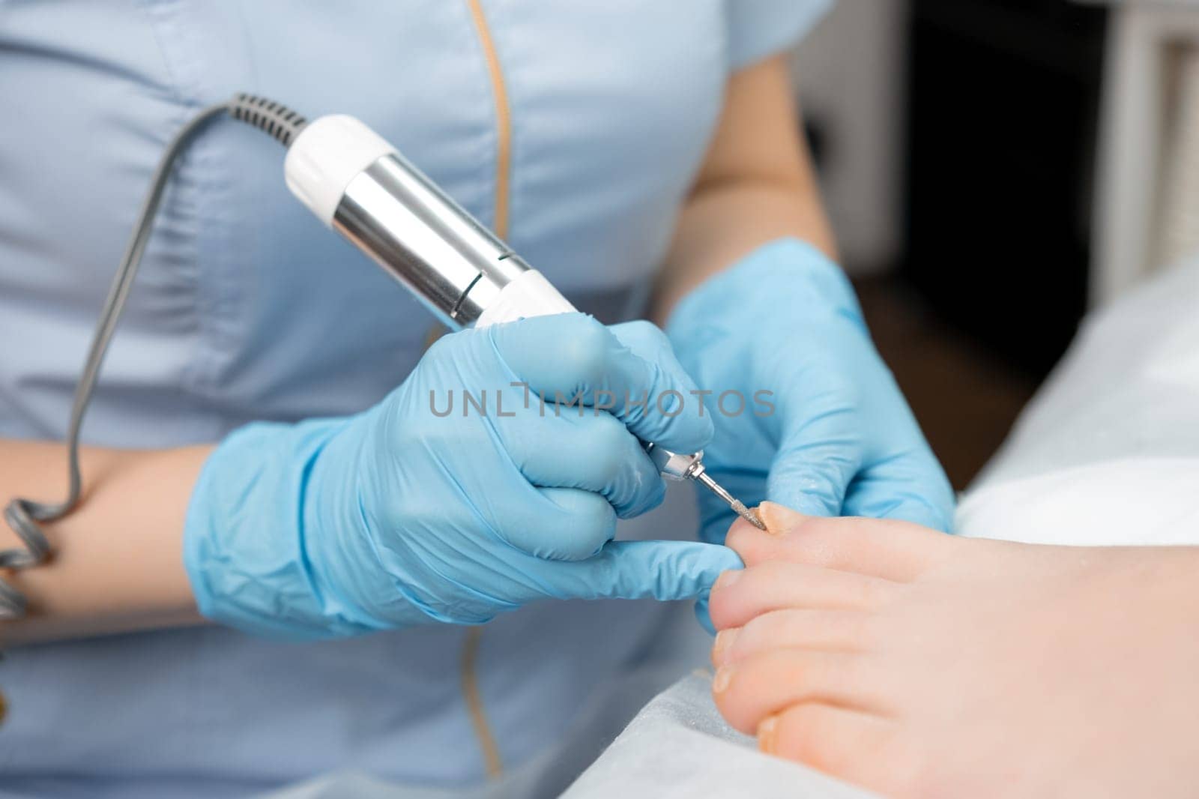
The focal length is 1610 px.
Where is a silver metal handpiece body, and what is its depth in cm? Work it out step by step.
Position in the image: (429, 241)
Edges: (300, 133), (743, 507)
Size in pixels = sqrt((743 - 300)^2 + (507 - 133)^2) = 580 px
Real size: about 15.5 cm
Depth = focal length * real size / size in pixels = 1610 * 15.5 / 580 = 43.0 cm
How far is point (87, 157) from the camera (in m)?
0.456
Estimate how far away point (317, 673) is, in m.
0.525
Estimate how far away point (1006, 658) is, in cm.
38.1
